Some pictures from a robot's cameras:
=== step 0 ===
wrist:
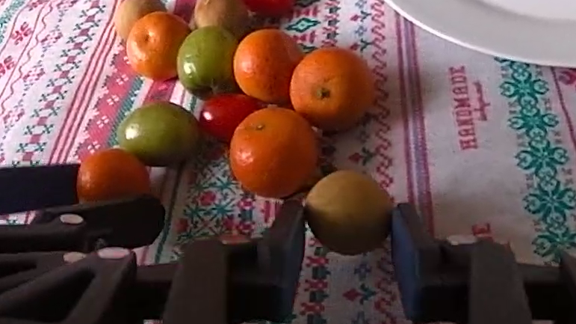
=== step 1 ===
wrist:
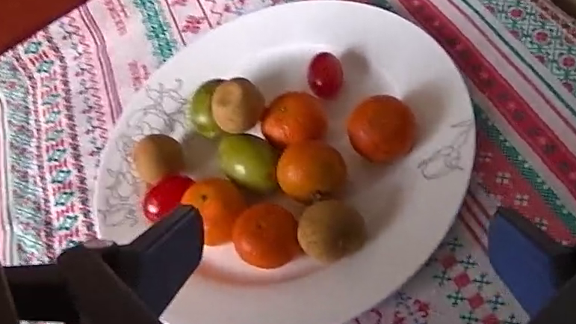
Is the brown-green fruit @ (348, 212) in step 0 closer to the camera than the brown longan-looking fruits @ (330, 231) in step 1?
Yes.
